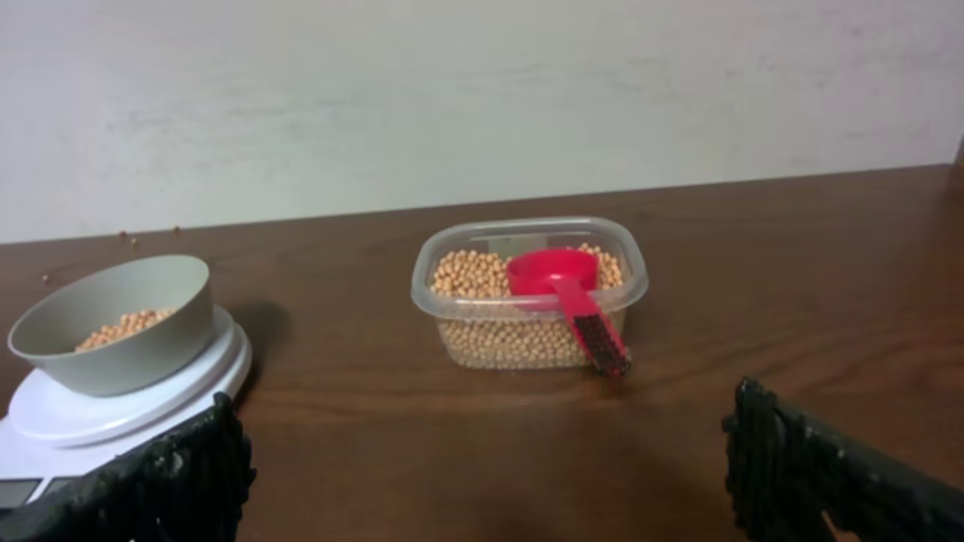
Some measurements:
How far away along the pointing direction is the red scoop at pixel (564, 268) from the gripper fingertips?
0.249 meters along the approach axis.

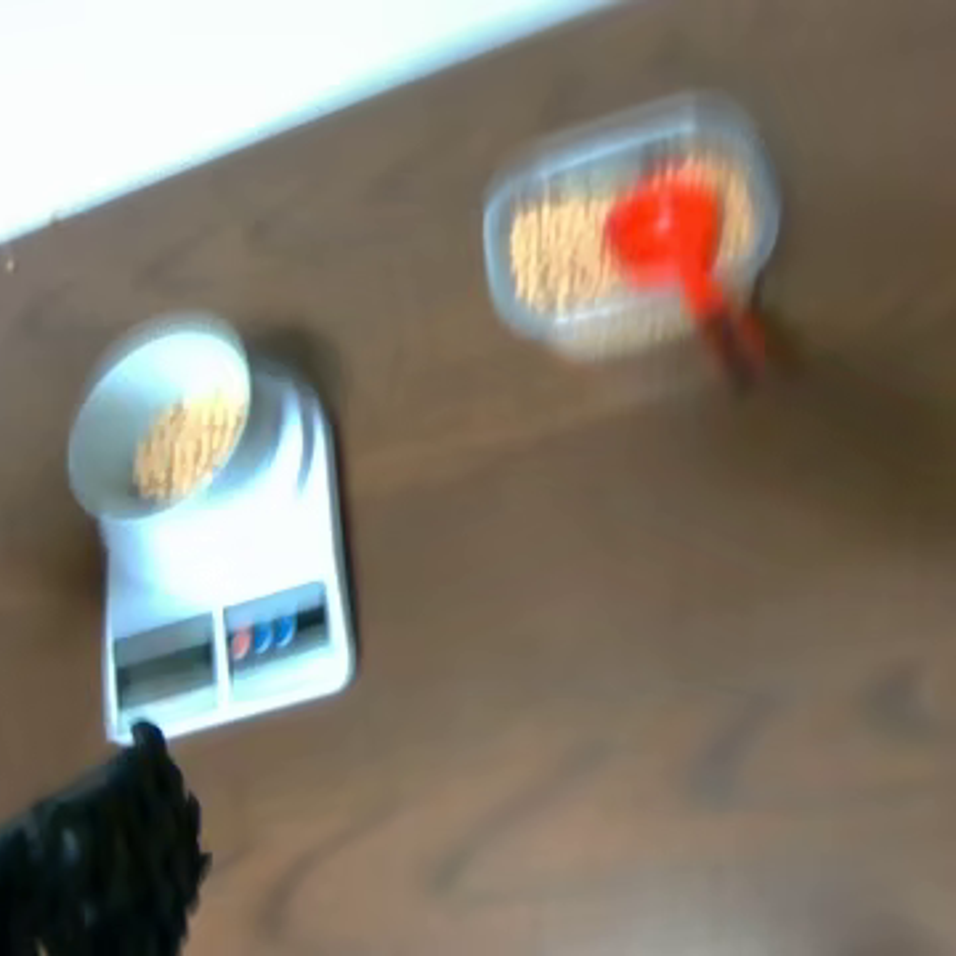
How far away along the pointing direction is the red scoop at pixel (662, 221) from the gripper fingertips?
0.427 meters along the approach axis.

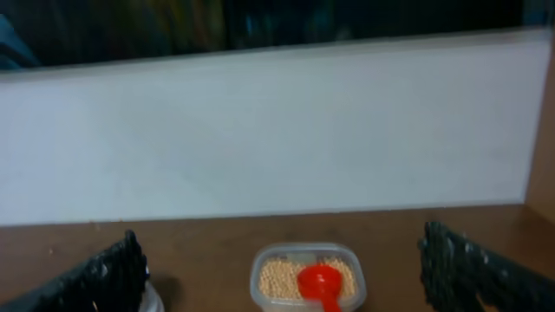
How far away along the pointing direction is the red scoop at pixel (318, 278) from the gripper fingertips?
0.227 meters along the approach axis.

